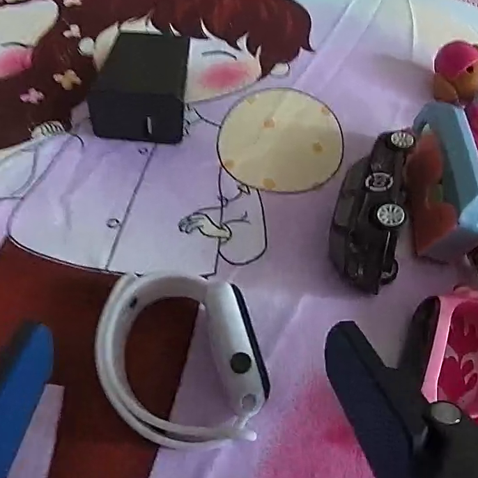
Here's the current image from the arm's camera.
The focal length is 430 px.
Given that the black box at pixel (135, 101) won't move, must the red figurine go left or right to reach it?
left
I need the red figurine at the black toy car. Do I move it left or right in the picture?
left
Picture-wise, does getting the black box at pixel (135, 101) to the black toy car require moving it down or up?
down
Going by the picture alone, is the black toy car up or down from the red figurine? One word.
down
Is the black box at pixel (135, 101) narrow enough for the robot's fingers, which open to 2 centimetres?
no
